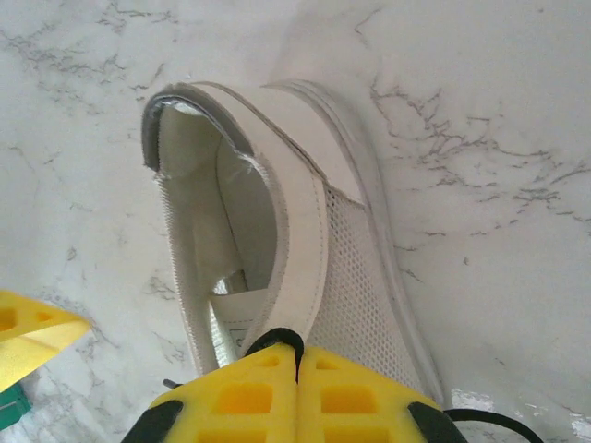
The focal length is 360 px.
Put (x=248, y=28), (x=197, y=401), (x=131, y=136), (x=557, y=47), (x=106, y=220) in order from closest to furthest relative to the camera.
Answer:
(x=197, y=401) → (x=557, y=47) → (x=248, y=28) → (x=131, y=136) → (x=106, y=220)

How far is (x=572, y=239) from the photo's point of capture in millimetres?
138

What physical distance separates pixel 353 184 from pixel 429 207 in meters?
0.050

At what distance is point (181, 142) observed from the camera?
0.394 ft

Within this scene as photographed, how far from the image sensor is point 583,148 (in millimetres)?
133

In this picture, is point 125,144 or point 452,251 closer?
point 452,251

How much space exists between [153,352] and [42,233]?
0.137 m

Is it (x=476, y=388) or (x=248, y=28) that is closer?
(x=476, y=388)

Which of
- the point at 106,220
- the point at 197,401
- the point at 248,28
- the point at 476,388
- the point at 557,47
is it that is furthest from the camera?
the point at 106,220

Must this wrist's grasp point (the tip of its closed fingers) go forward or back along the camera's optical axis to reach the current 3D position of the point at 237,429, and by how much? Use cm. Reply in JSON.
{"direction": "back", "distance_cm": 3.4}

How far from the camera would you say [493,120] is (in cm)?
14.4

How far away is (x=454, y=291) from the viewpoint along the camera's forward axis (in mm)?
159

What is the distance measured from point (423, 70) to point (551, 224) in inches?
3.17

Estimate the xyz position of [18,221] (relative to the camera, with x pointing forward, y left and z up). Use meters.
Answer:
(0.297, 0.228, 0.003)

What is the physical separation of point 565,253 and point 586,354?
4.1 centimetres

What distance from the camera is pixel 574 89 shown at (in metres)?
0.132

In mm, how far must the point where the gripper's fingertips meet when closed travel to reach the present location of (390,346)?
52

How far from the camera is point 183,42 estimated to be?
0.203 m

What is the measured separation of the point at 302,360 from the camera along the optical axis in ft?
0.267

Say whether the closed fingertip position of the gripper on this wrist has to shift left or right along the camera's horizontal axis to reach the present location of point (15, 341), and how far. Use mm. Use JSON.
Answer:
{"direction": "left", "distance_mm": 116}

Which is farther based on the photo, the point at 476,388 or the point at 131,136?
the point at 131,136

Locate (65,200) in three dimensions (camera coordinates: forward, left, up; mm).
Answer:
(267, 171, 18)

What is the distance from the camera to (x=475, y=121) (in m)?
0.147

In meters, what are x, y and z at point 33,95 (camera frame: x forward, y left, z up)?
(0.267, 0.194, 0.096)

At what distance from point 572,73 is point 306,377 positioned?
0.144 metres

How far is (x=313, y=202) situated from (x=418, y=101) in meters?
0.078

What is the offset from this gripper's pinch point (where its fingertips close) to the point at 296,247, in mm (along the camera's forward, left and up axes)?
(13, 0, 29)
